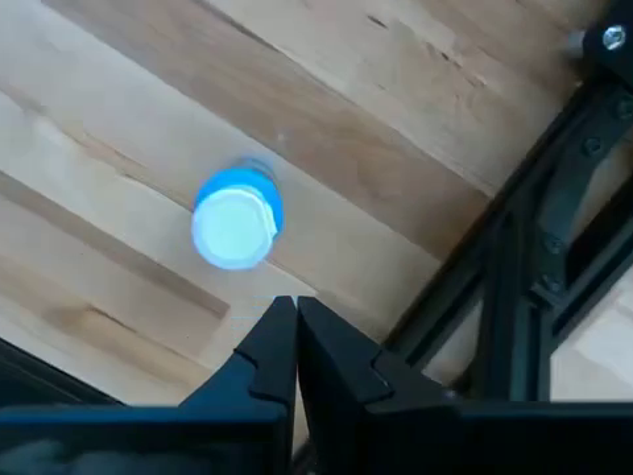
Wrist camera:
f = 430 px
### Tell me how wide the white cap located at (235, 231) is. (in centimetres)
2.7 centimetres

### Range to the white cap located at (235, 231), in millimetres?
137 millimetres

